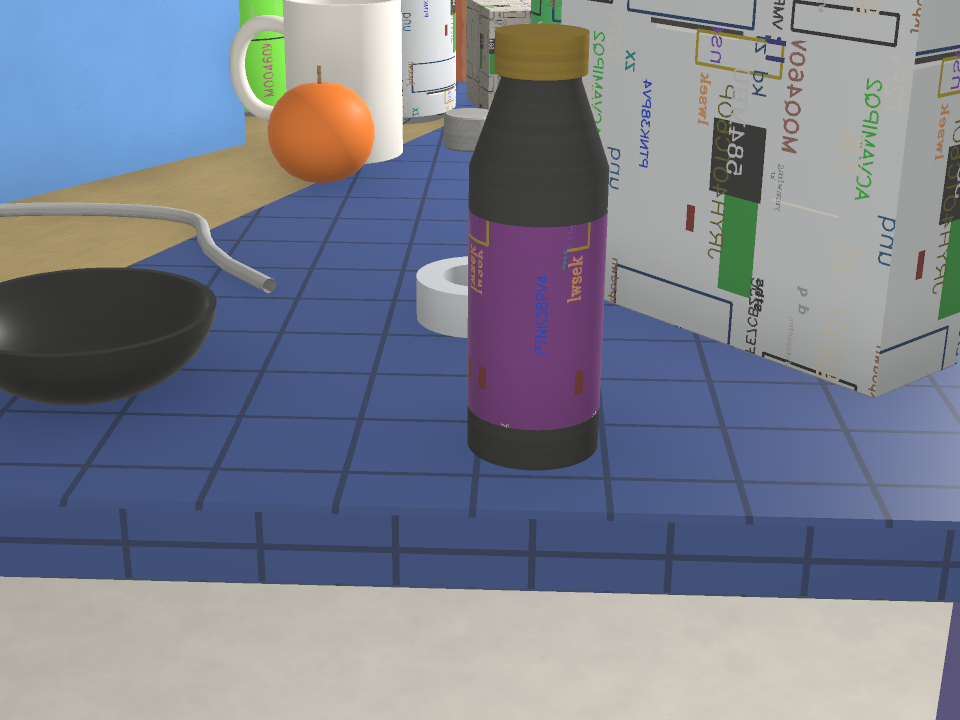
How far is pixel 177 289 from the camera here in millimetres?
572

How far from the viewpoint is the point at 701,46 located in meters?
0.56

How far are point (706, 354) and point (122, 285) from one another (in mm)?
241

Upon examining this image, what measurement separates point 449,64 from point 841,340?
51.1cm

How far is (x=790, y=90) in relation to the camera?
1.758 feet

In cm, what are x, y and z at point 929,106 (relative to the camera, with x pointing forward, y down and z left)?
(50.6, -9.0, -16.0)

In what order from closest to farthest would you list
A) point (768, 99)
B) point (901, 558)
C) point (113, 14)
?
point (901, 558) → point (768, 99) → point (113, 14)

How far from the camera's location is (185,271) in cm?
67.7

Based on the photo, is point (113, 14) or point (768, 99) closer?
point (768, 99)

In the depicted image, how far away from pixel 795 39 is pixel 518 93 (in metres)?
0.14

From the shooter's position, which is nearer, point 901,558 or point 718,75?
point 901,558

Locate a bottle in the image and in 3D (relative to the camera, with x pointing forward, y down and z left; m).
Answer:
[537,256], at (0.452, -0.033, -0.018)

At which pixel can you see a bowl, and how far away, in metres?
(95, 325), 0.577 metres

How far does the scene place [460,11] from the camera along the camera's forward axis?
4277 mm

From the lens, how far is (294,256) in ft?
2.30

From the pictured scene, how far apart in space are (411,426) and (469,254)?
7.6 centimetres

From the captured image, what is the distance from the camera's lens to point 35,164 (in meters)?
0.80

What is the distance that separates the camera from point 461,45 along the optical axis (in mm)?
4312

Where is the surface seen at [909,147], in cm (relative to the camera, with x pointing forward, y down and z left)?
(50.5, -7.6, -15.3)
